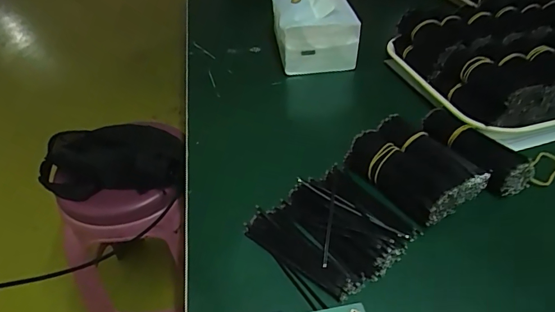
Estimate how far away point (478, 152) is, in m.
0.363
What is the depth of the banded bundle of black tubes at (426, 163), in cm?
36.6
